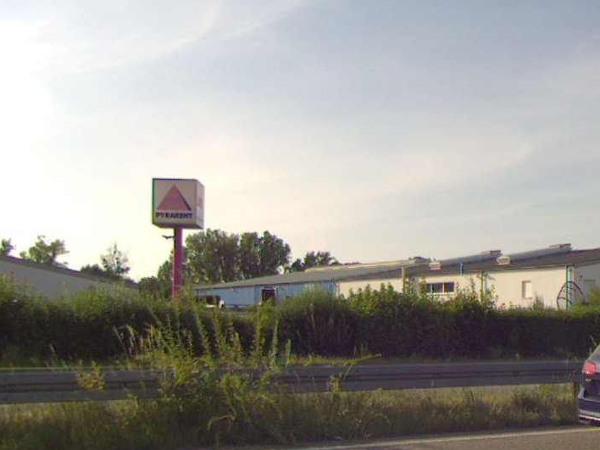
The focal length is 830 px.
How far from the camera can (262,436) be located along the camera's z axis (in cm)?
914

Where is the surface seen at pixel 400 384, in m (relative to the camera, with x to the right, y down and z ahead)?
(1.37, 2.09, 11.24)

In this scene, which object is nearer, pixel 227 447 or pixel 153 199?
pixel 227 447

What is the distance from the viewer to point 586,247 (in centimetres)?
6452

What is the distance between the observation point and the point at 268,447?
28.0ft

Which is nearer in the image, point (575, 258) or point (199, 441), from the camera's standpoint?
point (199, 441)

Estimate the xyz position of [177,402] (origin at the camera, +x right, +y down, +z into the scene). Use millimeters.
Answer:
(-1330, 1894, 9473)

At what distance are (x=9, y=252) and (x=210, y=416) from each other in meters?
43.4

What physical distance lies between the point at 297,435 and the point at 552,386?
129 inches

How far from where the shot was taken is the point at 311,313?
30800 mm

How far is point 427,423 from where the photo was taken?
9987 mm

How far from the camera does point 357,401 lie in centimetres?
1056

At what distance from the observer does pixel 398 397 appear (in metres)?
10.9

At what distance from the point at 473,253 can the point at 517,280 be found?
15.8 metres

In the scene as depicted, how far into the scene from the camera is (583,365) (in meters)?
7.06

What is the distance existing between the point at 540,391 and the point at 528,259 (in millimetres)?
55770

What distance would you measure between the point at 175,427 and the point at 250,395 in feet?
3.23

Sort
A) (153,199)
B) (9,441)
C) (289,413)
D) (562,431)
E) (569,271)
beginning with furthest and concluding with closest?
1. (569,271)
2. (153,199)
3. (289,413)
4. (9,441)
5. (562,431)

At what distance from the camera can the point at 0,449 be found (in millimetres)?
8416

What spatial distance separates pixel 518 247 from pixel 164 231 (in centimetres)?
3681

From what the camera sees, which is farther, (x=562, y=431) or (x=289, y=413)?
(x=289, y=413)

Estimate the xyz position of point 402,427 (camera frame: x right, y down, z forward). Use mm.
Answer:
(1225, 2322, 9777)

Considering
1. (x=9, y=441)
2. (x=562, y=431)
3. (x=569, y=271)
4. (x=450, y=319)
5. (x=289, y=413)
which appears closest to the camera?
(x=562, y=431)
